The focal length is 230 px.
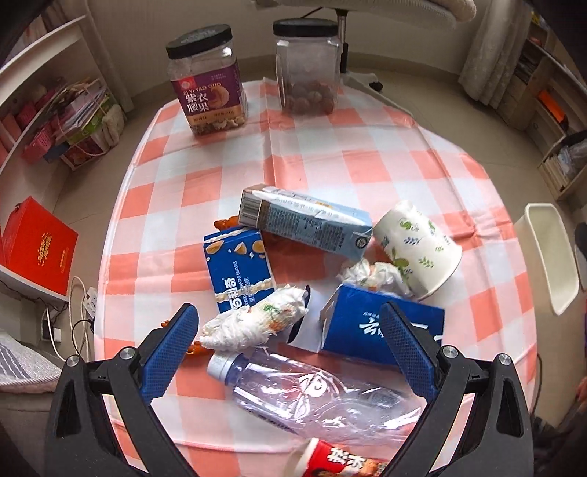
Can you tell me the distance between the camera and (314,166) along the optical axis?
28.1 centimetres

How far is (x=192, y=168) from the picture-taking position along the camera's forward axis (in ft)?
0.970

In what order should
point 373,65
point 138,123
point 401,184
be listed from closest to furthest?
point 401,184
point 138,123
point 373,65

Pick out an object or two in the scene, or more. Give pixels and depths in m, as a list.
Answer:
- plastic bottle (319, 396): 0.145 m
- worktop (367, 153): 0.288 m
- crumpled tissue (256, 323): 0.158 m

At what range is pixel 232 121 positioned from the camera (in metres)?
0.316

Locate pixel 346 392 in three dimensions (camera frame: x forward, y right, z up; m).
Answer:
(0.149, 0.046, -0.120)

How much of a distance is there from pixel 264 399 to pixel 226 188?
0.239 meters

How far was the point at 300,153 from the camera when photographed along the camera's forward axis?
0.291 meters

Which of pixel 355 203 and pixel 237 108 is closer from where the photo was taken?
pixel 355 203

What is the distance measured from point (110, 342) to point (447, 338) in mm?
395

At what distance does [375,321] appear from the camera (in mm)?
165

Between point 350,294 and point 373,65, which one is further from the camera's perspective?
point 373,65

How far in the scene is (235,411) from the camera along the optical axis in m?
0.170

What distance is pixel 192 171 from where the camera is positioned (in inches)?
11.56

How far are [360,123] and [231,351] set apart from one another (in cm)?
35.6

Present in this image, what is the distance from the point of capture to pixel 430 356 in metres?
0.063

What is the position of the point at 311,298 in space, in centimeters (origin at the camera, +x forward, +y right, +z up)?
(21.5, 2.2, -5.4)

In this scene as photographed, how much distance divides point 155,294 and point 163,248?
0.057 metres
